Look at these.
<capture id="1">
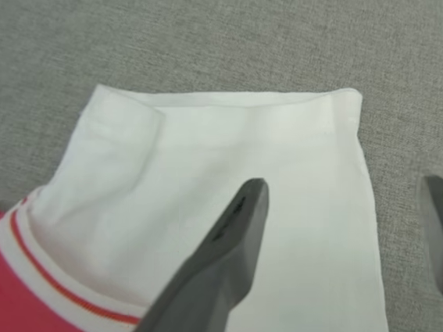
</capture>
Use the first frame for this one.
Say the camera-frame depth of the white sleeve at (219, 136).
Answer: ~16.8 centimeters
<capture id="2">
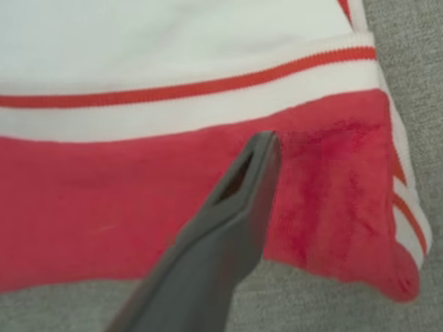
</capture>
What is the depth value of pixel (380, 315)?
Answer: ~12.1 centimeters
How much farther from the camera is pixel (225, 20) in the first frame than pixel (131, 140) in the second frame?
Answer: 4.8 centimeters
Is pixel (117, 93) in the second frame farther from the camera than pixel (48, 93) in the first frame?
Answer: nope
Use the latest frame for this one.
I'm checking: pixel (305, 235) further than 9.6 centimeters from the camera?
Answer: yep
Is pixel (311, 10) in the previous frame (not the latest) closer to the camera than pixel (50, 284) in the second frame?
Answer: nope
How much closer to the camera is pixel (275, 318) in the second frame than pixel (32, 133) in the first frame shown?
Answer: 4.6 centimeters
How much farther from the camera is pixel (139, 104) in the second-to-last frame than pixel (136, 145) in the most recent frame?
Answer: 2.8 centimeters
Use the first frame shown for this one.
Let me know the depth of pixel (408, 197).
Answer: ~15.9 centimeters
